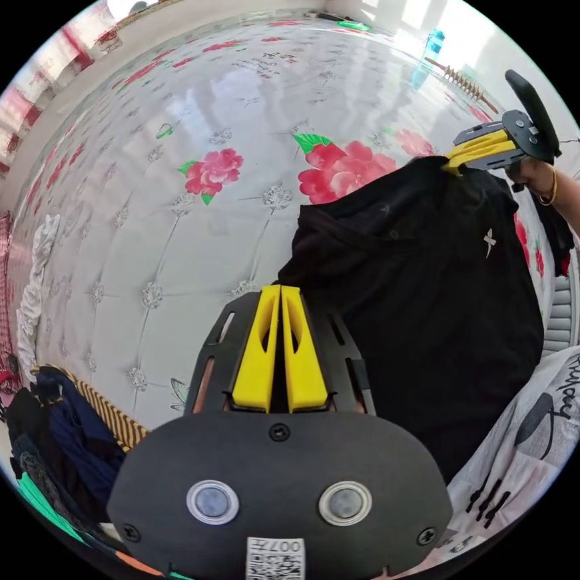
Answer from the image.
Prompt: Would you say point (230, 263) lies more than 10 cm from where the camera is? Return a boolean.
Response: true

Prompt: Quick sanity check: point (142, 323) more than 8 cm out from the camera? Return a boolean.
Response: true

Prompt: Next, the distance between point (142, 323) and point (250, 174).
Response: ~24 cm

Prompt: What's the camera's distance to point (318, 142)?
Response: ~22 cm

